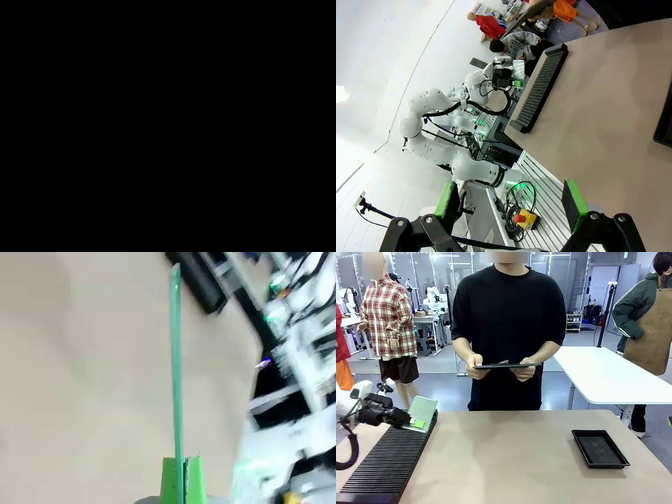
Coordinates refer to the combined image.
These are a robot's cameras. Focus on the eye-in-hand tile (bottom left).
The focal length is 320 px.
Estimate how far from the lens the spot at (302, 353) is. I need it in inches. 84.8 inches
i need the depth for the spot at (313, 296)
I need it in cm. 168.9 centimetres
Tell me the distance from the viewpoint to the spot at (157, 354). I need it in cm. 48.4 centimetres
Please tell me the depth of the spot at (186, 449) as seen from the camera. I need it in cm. 45.1 centimetres
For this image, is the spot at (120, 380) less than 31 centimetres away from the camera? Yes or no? no
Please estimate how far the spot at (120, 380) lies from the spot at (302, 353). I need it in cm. 203.8 centimetres
